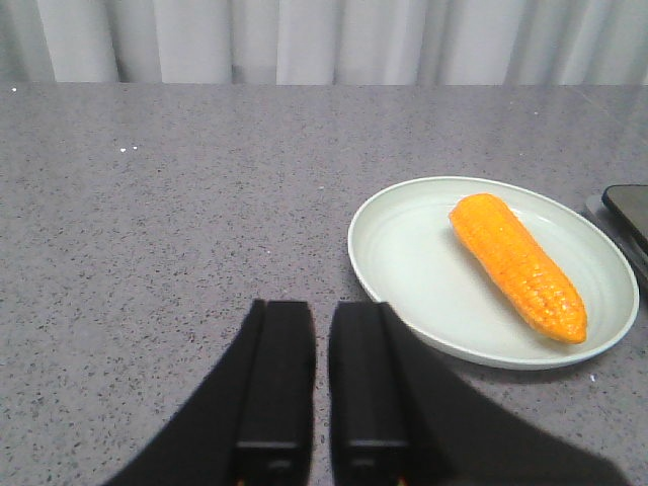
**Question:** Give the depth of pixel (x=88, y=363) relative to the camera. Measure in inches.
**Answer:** approximately 11.7 inches

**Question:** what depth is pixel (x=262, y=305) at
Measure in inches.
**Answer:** approximately 4.4 inches

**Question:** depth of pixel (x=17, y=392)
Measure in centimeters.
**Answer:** approximately 28.0 centimeters

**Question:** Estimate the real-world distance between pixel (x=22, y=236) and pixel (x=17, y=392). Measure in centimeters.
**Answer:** approximately 15.4 centimeters

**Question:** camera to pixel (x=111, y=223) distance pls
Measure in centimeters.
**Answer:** approximately 41.0 centimeters

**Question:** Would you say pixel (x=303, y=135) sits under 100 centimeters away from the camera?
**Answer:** yep

